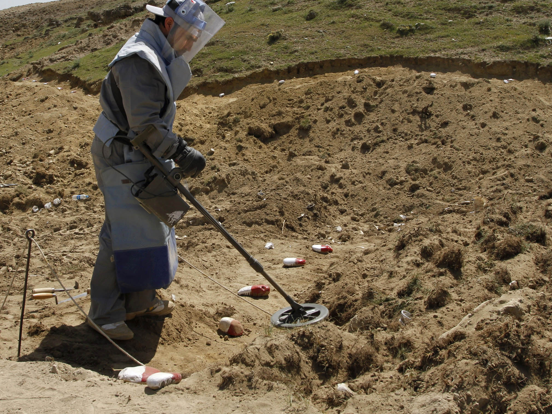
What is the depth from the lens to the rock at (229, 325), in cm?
415.2
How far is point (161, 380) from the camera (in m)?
3.006
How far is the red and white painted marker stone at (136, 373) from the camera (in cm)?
319.5
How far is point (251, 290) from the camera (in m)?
4.918
